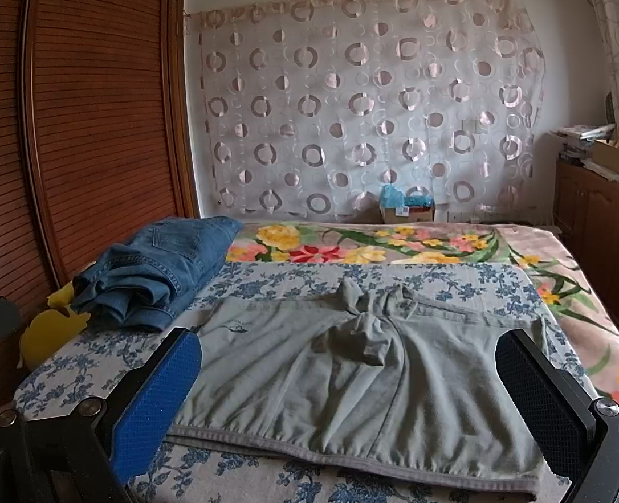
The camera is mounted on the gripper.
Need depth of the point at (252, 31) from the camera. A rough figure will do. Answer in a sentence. In this image, the depth of the point at (252, 31) is roughly 1.9 metres.
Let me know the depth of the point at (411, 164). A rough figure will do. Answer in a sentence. Measured from the camera, the point at (411, 164) is 2.0 metres away.
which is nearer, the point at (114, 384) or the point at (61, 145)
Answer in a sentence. Out of the point at (114, 384) and the point at (61, 145), closest to the camera is the point at (114, 384).
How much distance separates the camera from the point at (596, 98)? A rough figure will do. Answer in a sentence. Measured from the camera, the point at (596, 98) is 1.5 metres away.
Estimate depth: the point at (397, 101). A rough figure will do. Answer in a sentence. In this image, the depth of the point at (397, 101) is roughly 1.9 metres.
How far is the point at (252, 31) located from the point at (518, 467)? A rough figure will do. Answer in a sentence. In the real scene, the point at (252, 31) and the point at (518, 467) are separated by 2.4 metres, point to point.
